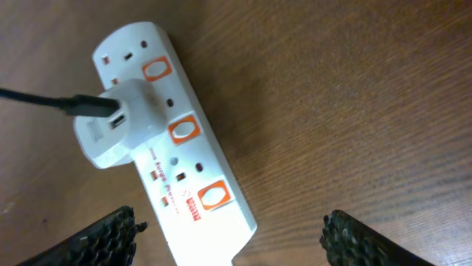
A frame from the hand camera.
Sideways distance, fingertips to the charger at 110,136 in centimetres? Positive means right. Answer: -8
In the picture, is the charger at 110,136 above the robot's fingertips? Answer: yes
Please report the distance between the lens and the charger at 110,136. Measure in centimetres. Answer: 16
